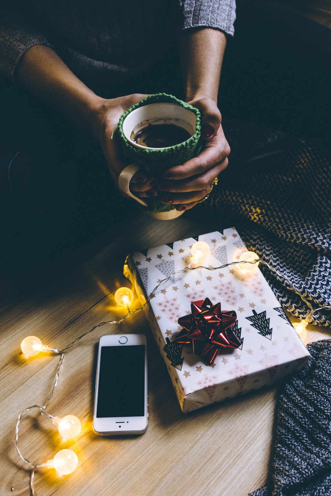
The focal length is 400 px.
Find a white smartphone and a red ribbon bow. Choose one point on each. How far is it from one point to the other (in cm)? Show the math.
White smartphone: at (121, 386), depth ≈ 47.7 cm
Red ribbon bow: at (208, 329), depth ≈ 44.7 cm
Offset in the image plane ≈ 12.6 cm
Depth offset = 47.7 - 44.7 = 3.0 cm
Straight-line distance = sqrt(offset in the image plane^2 + depth offset^2) = sqrt(12.6^2 + 3.0^2) = 13.0 cm
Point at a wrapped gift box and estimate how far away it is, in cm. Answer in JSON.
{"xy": [232, 293], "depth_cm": 50.6}
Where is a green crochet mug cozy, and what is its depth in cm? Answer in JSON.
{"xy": [161, 155], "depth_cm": 37.8}
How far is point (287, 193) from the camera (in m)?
0.598
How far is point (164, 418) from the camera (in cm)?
47.1
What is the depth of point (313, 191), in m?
0.580
